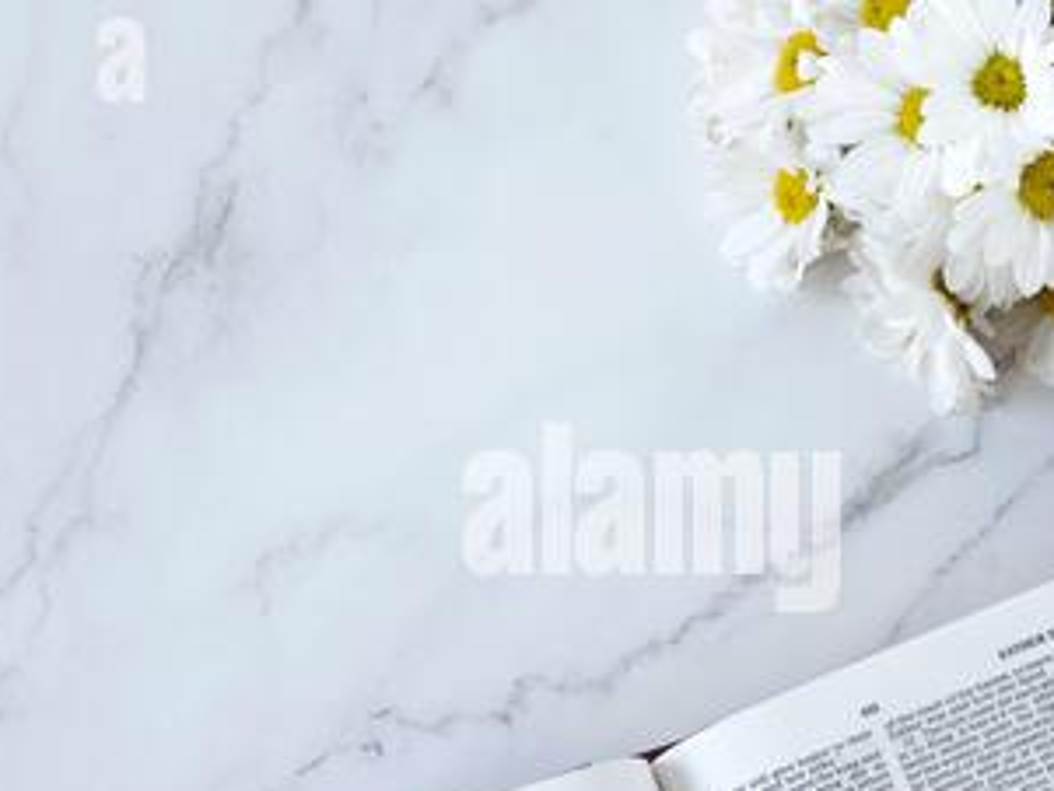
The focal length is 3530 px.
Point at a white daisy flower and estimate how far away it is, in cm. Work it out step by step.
Pixel: (877, 131)
Endpoints: (863, 33), (908, 229)
Apparent size = sqrt((908 - 863)^2 + (229 - 33)^2) = 201 px
Actual size: about 4.4 cm
Depth = focal length * actual size / apparent size = 3530 * 4.4 / 201 = 77.3 cm
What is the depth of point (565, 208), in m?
0.84
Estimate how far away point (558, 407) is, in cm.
83.9
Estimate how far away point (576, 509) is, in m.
0.84
